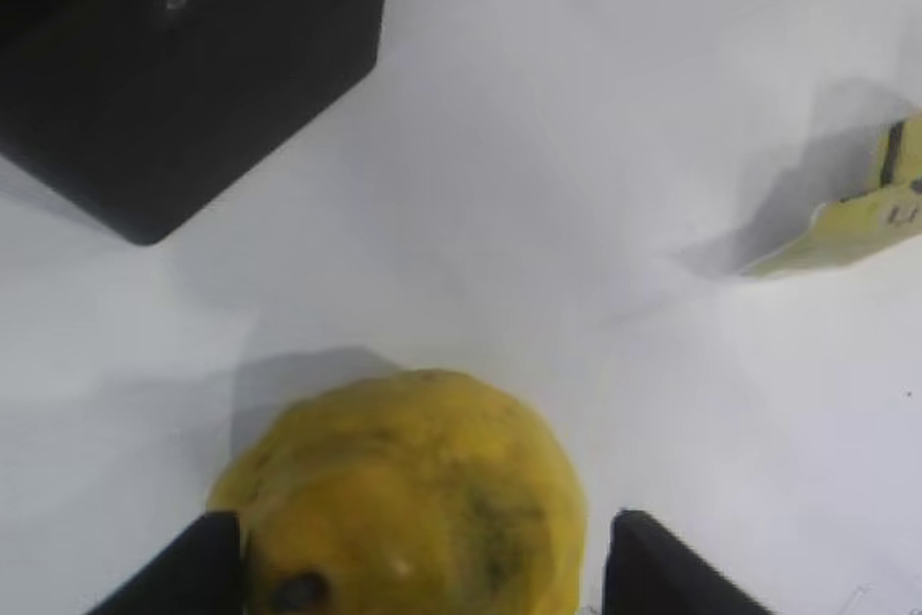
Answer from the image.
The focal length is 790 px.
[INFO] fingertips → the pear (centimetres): 1.5
